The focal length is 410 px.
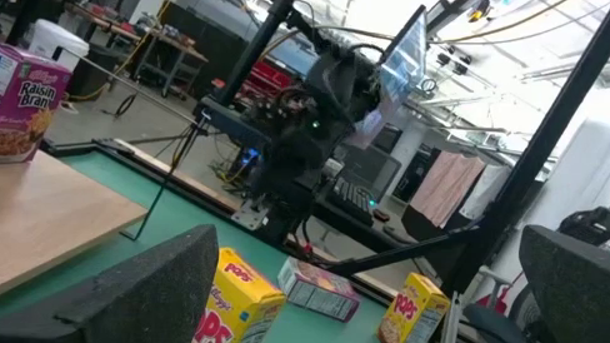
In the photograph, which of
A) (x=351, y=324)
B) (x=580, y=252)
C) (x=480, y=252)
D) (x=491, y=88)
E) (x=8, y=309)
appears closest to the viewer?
(x=580, y=252)

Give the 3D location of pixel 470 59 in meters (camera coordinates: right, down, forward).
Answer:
(1.846, -1.245, 4.365)

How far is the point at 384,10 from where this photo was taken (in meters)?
4.399

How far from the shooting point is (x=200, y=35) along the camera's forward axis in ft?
14.215

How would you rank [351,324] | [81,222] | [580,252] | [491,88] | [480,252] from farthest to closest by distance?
[491,88] → [480,252] → [351,324] → [81,222] → [580,252]

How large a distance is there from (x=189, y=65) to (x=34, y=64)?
13.544 feet

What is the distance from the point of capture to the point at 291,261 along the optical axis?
0.637 meters

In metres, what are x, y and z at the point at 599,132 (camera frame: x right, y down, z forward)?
(2.388, -0.320, 3.087)

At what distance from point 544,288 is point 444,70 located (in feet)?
15.516

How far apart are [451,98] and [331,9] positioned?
1.655m

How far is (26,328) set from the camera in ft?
0.191

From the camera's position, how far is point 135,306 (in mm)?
73

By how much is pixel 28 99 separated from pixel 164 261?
18.57 inches

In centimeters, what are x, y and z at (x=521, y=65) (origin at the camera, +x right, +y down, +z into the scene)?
(235.0, -114.5, 419.7)

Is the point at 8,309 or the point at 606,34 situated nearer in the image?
the point at 8,309

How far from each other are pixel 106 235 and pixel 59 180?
0.359 ft

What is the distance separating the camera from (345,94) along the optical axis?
53.4cm

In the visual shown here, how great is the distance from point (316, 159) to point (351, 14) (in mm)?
4293

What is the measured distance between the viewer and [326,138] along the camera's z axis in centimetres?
56.6

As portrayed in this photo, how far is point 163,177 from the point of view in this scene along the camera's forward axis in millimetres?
803

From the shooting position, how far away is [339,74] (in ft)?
1.749

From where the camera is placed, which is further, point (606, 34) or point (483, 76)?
point (483, 76)

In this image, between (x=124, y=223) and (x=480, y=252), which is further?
(x=480, y=252)
